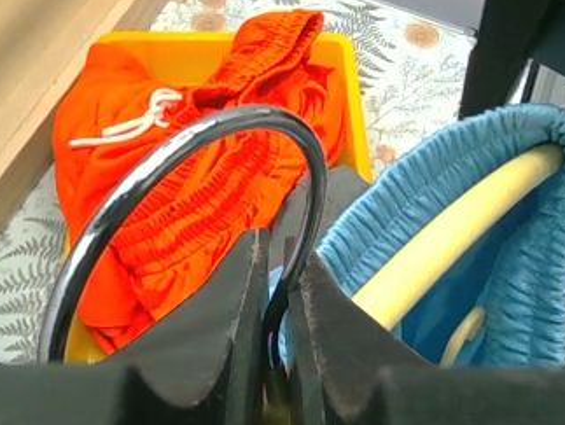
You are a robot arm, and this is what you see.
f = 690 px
* **distance camera to the point at <112, 299>:** 0.524 meters
* **camera depth of the point at <511, 130>:** 0.205 meters
* **the point at <118, 41> range from camera:** 0.643 meters
* **lens-to-point at <532, 37> distance:** 0.208 meters
